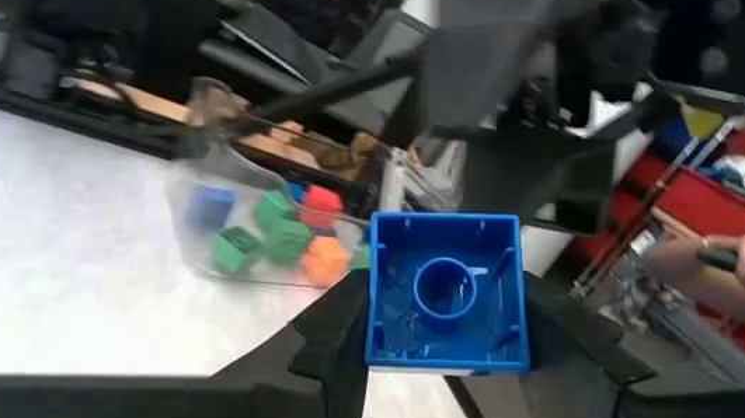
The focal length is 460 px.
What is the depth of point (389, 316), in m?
0.101
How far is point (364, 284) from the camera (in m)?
0.095
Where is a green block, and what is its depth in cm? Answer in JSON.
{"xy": [236, 246], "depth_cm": 35.2}
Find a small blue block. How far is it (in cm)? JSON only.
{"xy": [448, 323], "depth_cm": 9.5}
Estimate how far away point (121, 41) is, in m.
0.439
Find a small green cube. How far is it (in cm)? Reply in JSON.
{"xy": [289, 236], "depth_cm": 37.0}
